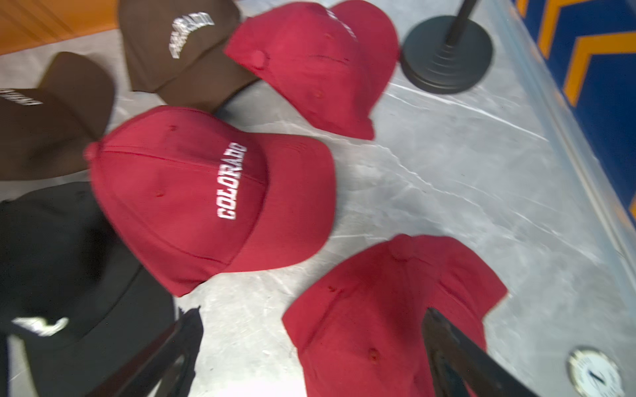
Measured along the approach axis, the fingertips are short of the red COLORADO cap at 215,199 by 13 cm.
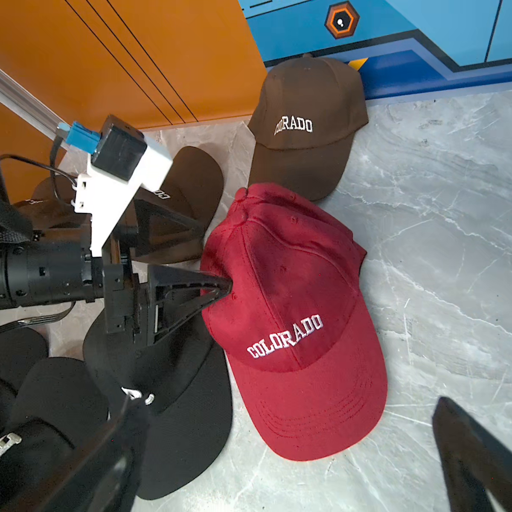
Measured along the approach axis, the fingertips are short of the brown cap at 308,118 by 38 cm.
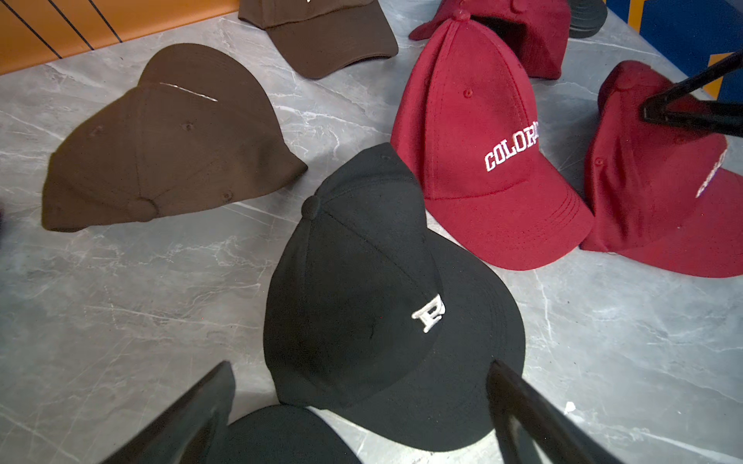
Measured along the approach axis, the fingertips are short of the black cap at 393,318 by 6 cm.
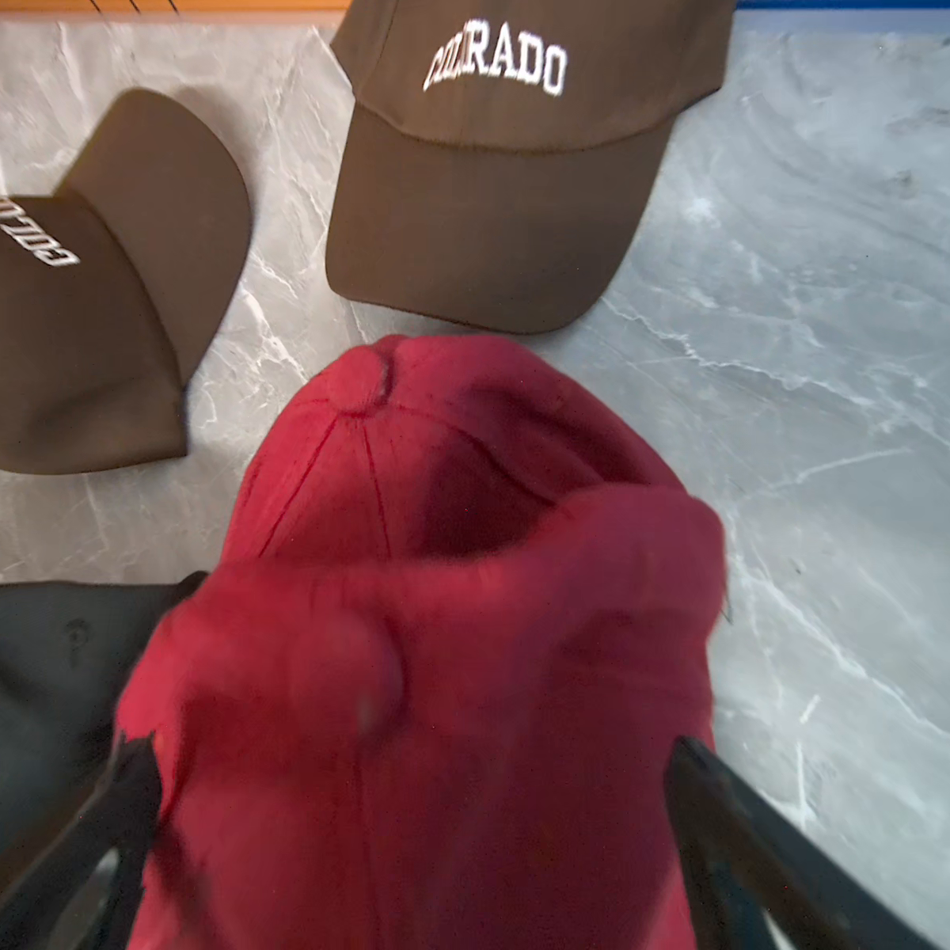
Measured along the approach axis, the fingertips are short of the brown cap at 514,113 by 21 cm.
